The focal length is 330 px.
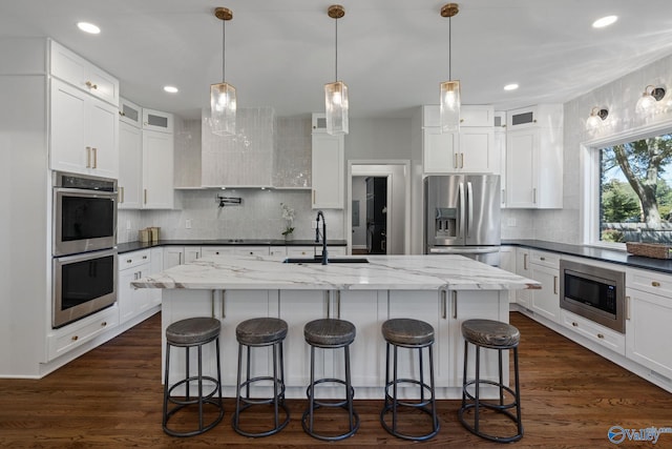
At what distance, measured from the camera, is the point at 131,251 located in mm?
3635

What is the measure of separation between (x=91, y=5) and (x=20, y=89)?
0.99 meters

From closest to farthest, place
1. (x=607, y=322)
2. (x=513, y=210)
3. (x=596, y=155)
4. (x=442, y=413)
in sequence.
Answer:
(x=442, y=413) → (x=607, y=322) → (x=596, y=155) → (x=513, y=210)

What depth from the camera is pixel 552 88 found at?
3.65 metres

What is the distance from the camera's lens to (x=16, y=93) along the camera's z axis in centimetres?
256

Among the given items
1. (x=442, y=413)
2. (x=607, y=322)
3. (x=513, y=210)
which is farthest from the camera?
(x=513, y=210)

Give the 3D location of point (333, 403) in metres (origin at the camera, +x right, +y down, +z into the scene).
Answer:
(-0.02, 1.21, 2.21)

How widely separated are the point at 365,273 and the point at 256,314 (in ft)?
2.59

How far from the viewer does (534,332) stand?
358cm

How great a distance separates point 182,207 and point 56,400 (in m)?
2.95

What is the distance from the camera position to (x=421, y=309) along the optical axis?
2.20 metres

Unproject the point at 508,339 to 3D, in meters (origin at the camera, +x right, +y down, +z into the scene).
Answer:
(0.97, 0.65, 1.84)

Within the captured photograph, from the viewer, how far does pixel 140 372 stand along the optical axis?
267cm

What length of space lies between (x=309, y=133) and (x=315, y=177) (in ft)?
2.39

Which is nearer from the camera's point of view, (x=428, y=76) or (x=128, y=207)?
(x=428, y=76)

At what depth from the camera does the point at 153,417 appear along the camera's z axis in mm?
2082

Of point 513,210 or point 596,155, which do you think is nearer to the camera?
point 596,155

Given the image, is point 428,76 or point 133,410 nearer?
point 133,410

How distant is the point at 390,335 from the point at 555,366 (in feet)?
6.21

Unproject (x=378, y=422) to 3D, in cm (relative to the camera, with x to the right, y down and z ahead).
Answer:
(27, 123, 203)

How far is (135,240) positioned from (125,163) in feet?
3.76

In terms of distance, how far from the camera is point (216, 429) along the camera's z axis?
1967 millimetres

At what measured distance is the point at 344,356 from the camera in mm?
2055
